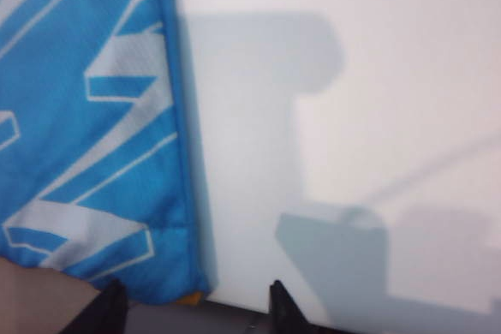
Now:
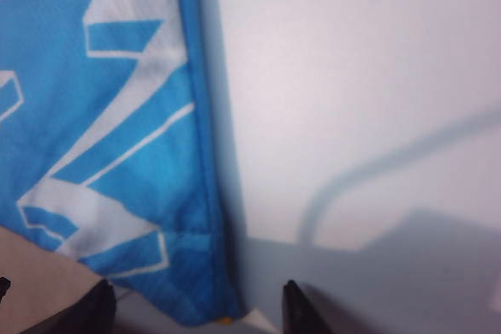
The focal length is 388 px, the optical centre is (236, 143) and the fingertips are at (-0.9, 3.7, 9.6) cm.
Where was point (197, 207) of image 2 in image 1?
[178, 207]
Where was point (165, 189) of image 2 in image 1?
[153, 195]
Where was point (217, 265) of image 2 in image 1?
[192, 252]
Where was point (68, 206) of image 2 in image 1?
[57, 222]
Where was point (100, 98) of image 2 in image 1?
[96, 131]
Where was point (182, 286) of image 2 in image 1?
[165, 269]
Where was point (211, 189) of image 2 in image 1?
[188, 194]
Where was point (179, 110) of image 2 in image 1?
[166, 138]
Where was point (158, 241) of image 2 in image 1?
[145, 237]
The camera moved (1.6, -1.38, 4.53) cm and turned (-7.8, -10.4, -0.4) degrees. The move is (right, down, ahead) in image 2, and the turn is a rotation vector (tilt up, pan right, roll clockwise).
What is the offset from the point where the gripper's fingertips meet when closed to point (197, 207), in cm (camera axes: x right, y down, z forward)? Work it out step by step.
Match in image 1: (178, 207)
Lens distortion: small
With the camera's turn undone = (178, 207) rotated by (7.8, 10.4, 0.4) degrees = (249, 153)
Disparity in y = 153 - 207 = -54 px
Pixels from centre = 153 - 143 = 10 px
Depth = (focal length * move down - pixels from centre * move ahead) / disparity = (388 * (-1.38) - 10 * 4.53) / (-54) = (-535.44 - 45.3) / (-54) = -580.74 / (-54) = 10.8 cm
Right of the camera = (x - centre x) * depth / focal length = (197 - 236) * 10.8 / 388 = -1.1 cm
Down from the camera = (y - centre y) * depth / focal length = (207 - 143) * 10.8 / 388 = 1.8 cm
Offset = (right, down, depth) - fingertips = (-1.1, 1.8, 10.8) - (-0.9, 3.7, 9.6) = (-0.2, -1.9, 1.2) cm
Between the fingers? no
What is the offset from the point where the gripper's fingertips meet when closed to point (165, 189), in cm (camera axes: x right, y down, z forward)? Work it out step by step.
Match in image 1: (153, 195)
Lens distortion: small
With the camera's turn undone = (153, 195) rotated by (7.8, 10.4, 0.4) degrees = (225, 141)
Disparity in x = 225 - 165 = 60 px
Pixels from centre = 225 - 236 = -11 px
Depth = (focal length * move right - pixels from centre * move ahead) / disparity = (388 * 1.6 - (-11) * 4.53) / 60 = (620.8 - (-49.83)) / 60 = 670.63 / 60 = 11.2 cm
Right of the camera = (x - centre x) * depth / focal length = (165 - 236) * 11.2 / 388 = -2.0 cm
Down from the camera = (y - centre y) * depth / focal length = (189 - 143) * 11.2 / 388 = 1.3 cm
Offset = (right, down, depth) - fingertips = (-2.0, 1.3, 11.2) - (-0.9, 3.7, 9.6) = (-1.1, -2.4, 1.6) cm
Between the fingers? no
